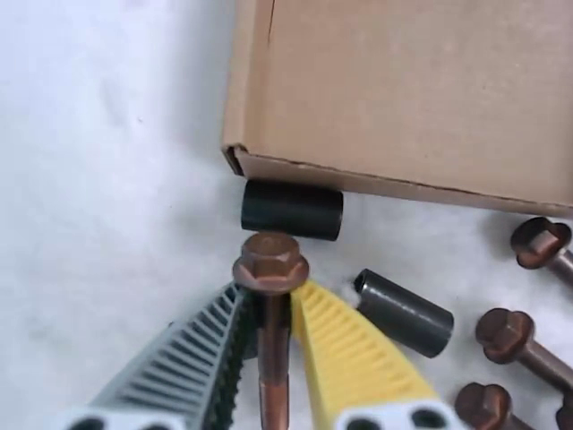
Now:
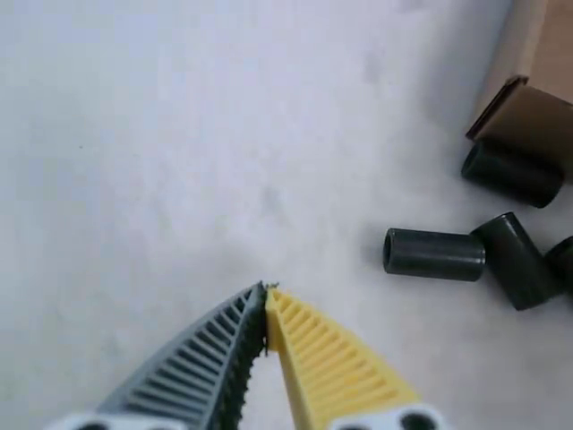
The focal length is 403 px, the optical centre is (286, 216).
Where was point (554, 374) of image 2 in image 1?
hidden
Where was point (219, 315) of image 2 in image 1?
on the gripper
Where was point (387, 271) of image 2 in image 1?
hidden
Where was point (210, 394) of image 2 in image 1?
on the gripper
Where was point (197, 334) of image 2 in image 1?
on the gripper
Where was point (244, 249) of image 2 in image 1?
[35, 389]
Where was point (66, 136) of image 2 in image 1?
out of view
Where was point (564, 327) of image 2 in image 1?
hidden
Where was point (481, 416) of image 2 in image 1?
out of view
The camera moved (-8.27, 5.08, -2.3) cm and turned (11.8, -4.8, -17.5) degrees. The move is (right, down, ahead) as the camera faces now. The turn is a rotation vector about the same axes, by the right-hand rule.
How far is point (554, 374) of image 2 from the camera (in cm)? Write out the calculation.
Match in image 1: hidden, so can't triangulate
Depth by eye ≈ 15.0 cm
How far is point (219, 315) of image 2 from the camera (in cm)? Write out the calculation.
Match in image 1: it moves with the camera, so can't triangulate
Depth by eye ≈ 11.3 cm
